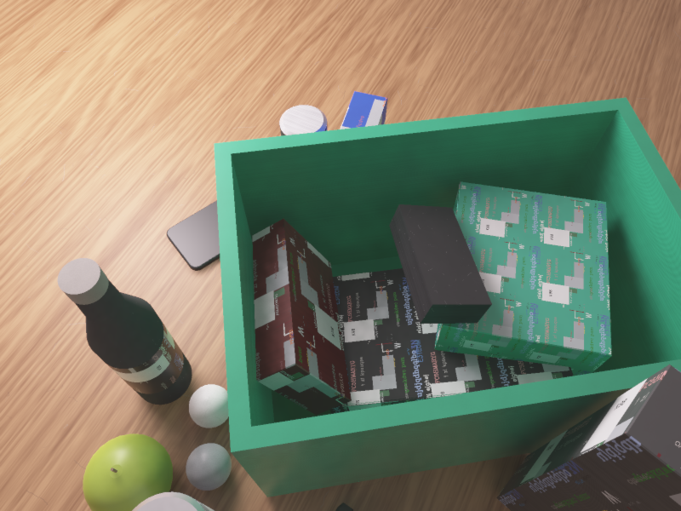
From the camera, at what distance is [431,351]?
50.8cm

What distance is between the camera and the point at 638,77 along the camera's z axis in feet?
2.764

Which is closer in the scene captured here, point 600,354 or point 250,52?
point 600,354

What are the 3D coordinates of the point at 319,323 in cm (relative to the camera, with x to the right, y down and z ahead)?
(-1.9, 6.1, 49.2)

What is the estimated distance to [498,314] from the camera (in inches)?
18.14

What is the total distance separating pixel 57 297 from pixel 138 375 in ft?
0.706

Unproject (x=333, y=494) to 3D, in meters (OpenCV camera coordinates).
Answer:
(-0.007, 0.234, 0.538)

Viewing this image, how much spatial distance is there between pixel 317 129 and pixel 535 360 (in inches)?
12.83

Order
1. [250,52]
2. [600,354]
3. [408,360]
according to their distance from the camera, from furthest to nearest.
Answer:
1. [250,52]
2. [408,360]
3. [600,354]

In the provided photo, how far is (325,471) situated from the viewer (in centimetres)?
46.2

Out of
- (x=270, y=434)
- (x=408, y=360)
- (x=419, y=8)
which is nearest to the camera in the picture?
(x=270, y=434)

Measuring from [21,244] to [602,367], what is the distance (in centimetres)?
69.3

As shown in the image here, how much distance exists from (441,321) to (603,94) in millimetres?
571

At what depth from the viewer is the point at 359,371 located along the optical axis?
1.660ft

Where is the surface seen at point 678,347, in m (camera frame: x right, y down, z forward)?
(0.285, 0.077, 0.464)

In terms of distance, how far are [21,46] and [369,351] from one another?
0.759 m

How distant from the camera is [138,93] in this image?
81.5 centimetres

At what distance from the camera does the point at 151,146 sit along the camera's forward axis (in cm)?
76.3

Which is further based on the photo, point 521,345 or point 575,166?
point 575,166

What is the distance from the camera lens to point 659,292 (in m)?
0.478

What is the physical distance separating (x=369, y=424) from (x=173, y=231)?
0.420 metres

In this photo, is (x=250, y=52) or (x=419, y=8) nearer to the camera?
(x=250, y=52)

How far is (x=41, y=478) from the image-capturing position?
1.782 ft
